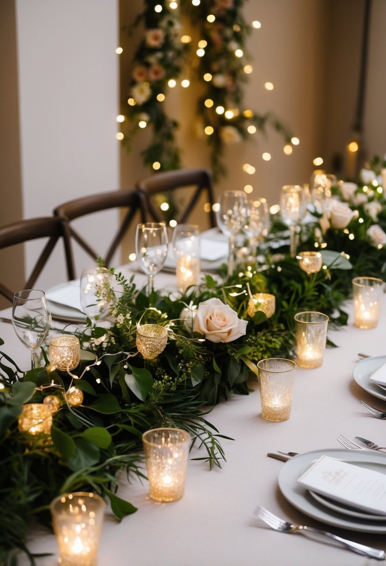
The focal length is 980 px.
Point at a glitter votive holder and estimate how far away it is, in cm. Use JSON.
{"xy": [166, 462], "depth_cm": 142.3}
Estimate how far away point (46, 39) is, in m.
3.14
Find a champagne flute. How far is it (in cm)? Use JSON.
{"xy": [231, 219], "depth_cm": 230.9}
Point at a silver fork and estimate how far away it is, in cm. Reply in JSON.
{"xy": [303, 529], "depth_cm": 139.6}
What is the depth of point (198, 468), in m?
1.53
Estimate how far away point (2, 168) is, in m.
3.18
